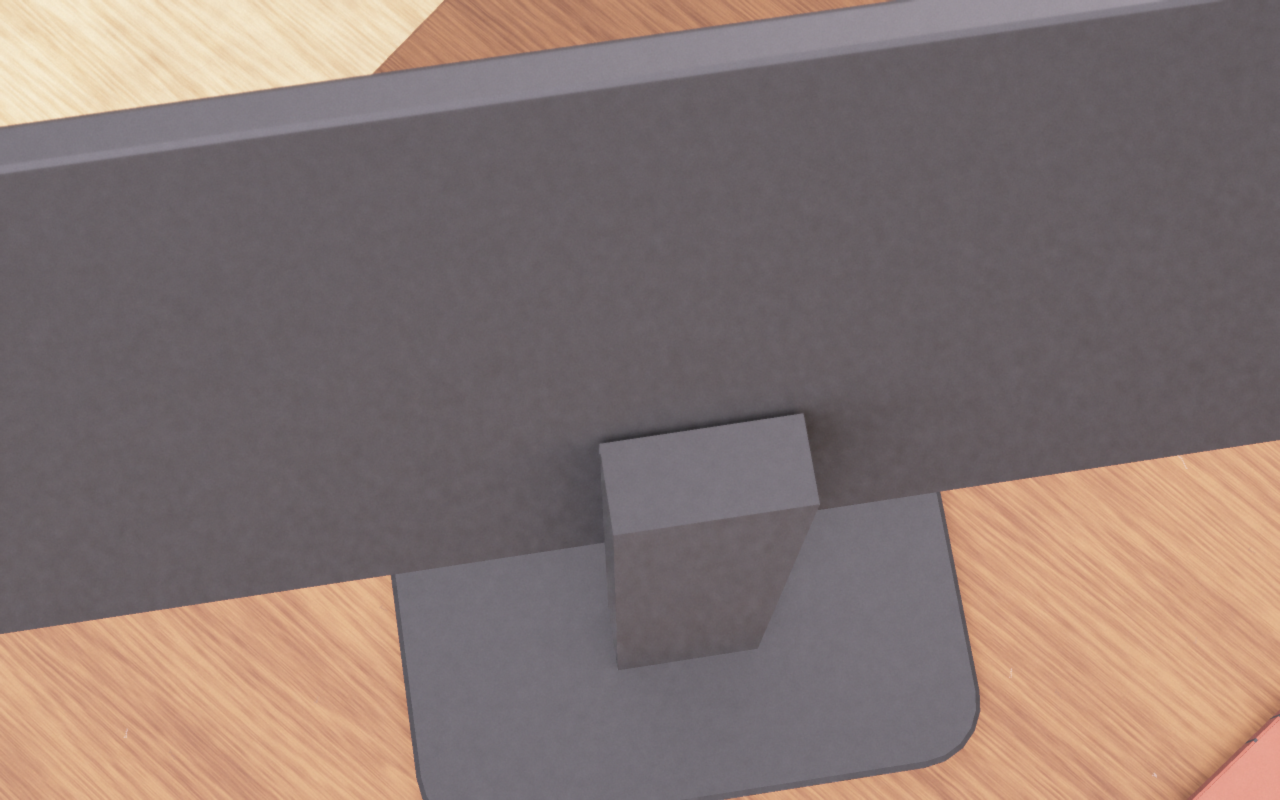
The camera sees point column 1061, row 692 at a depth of 0.815 m.
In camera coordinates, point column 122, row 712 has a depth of 0.811 m.
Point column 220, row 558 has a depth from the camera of 0.623 m.
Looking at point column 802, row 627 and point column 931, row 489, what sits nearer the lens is point column 931, row 489.
